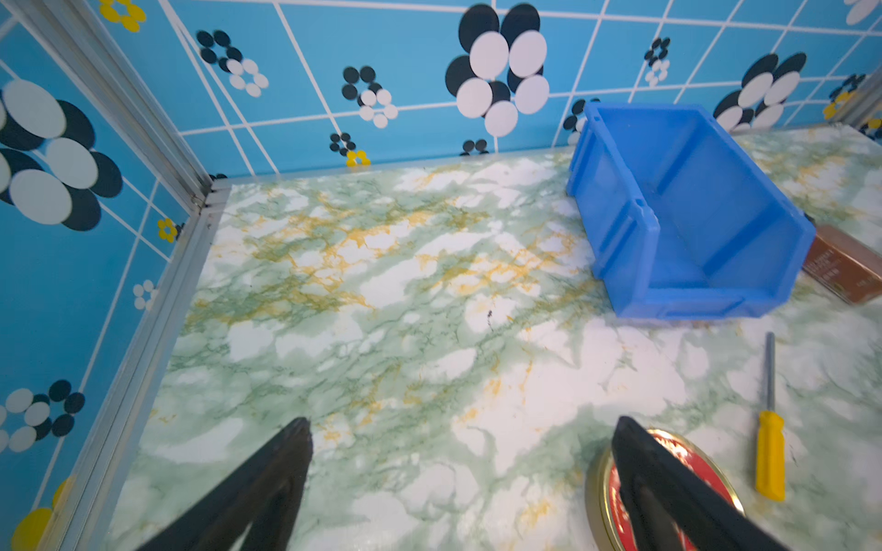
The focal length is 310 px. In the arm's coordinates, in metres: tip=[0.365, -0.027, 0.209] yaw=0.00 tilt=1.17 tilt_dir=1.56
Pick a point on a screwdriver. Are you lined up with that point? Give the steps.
Screwdriver: pixel (770, 441)
Where the gripper would land, going straight down: (447, 501)
Error right in the picture ≈ 0.278 m
Error up in the picture ≈ 0.034 m
Picture right, in the arm's axes = (cos(yaw), sin(yaw)) = (cos(0.00), sin(0.00)) = (1.000, 0.000)
Picture up, in the arm's axes = (-sin(yaw), cos(yaw)) = (0.000, 1.000)
Move = error right × picture right + error up × picture up = 0.278 × (1.000, 0.000) + 0.034 × (0.000, 1.000) = (0.278, 0.034) m
New position = tip + move = (0.365, -0.027) + (0.278, 0.034) = (0.643, 0.007) m
Distance to move = √(0.278² + 0.034²) = 0.280 m
Lined up (within 0.02 m)? 0.280 ≥ 0.02, so no
